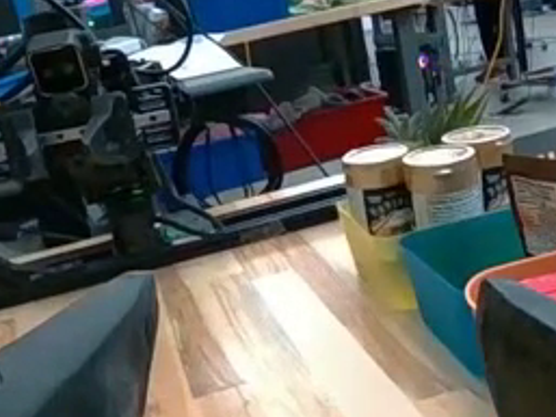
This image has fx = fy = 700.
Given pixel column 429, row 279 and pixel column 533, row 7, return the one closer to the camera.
The closer one is pixel column 429, row 279.
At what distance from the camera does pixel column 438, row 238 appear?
Close to 21.3 inches.
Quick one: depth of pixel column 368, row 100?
Close to 115.0 inches.
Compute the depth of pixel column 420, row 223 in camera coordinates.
It's about 23.0 inches away.
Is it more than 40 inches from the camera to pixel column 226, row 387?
No.
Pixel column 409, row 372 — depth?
Its depth is about 19.0 inches.
